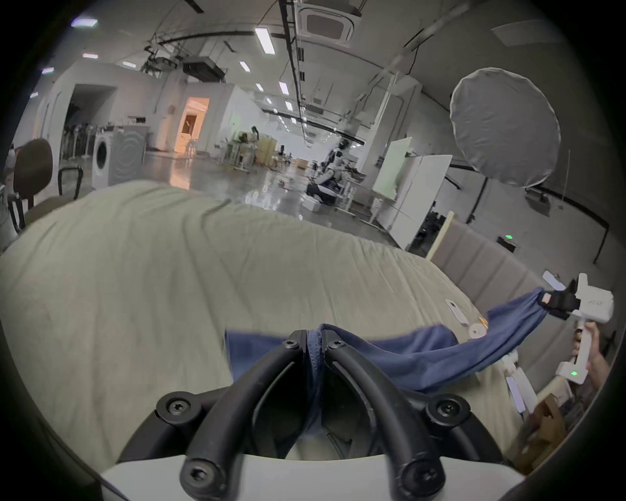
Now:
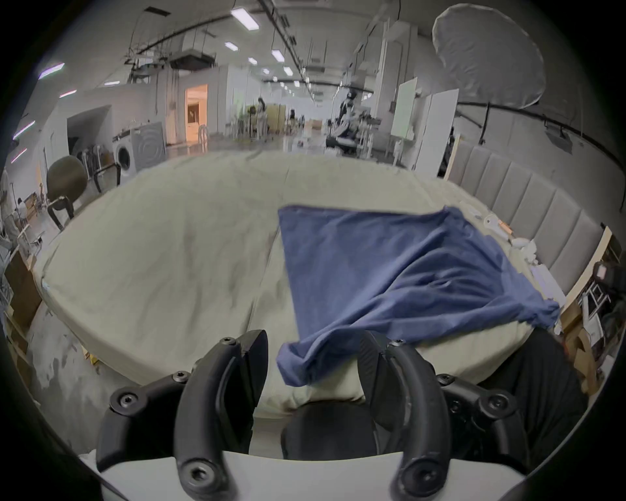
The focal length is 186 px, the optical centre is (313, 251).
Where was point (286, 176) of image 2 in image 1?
[241, 271]
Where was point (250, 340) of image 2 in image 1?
on the gripper
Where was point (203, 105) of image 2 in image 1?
[200, 119]
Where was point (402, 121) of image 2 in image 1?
[386, 179]
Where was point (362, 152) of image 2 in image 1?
[340, 202]
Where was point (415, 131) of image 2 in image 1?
[397, 191]
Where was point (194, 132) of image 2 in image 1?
[184, 144]
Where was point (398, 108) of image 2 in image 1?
[385, 165]
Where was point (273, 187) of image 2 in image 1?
[216, 301]
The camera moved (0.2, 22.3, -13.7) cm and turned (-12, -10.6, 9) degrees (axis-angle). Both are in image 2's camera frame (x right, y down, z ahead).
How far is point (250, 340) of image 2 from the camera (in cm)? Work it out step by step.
Same point in image 1: it moves with the camera, so can't triangulate
Estimated depth ≈ 9.2 cm
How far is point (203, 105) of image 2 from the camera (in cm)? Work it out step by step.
Same point in image 1: (200, 119)
Lens distortion: too large to triangulate
Estimated depth ≈ 451.1 cm
